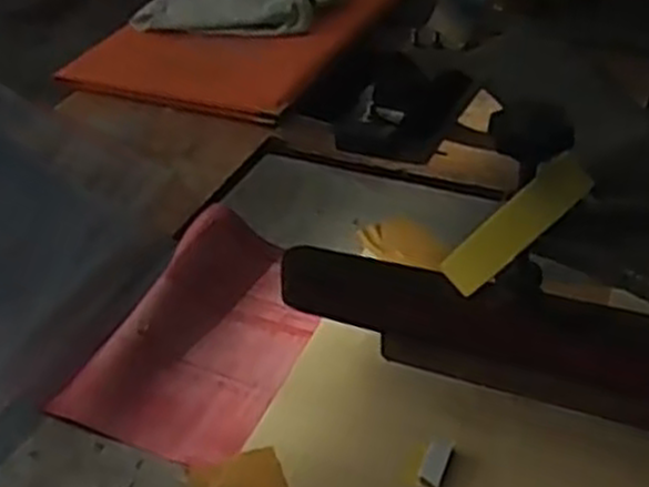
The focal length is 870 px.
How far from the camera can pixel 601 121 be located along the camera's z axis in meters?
0.45

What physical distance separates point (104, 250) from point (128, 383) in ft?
0.36

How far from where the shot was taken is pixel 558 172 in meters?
0.39

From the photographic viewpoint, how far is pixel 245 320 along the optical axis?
563 millimetres

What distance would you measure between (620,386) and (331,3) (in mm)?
608

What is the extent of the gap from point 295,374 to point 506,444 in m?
0.13

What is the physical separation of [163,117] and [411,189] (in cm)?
25.6

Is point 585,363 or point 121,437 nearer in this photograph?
point 585,363

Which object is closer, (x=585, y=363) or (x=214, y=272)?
(x=585, y=363)

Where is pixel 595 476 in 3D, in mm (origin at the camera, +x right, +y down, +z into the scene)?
(139, 120, 445)

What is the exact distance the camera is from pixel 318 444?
0.47 metres

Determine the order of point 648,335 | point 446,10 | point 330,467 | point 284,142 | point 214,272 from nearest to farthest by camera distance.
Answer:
point 648,335, point 330,467, point 214,272, point 284,142, point 446,10

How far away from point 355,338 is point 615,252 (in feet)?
0.63

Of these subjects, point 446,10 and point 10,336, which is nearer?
point 10,336

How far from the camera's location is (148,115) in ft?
2.64

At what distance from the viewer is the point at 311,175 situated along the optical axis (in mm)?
700

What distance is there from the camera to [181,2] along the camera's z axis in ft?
3.05

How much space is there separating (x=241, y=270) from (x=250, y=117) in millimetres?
214

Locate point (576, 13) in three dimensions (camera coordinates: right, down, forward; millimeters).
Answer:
(283, -258, 963)

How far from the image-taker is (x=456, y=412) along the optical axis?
482 mm

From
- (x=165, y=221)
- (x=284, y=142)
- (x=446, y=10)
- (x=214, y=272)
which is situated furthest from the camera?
(x=446, y=10)

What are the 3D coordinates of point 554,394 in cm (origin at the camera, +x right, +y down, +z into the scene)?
(11.9, 7.8, 45.0)

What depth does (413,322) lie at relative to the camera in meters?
0.47
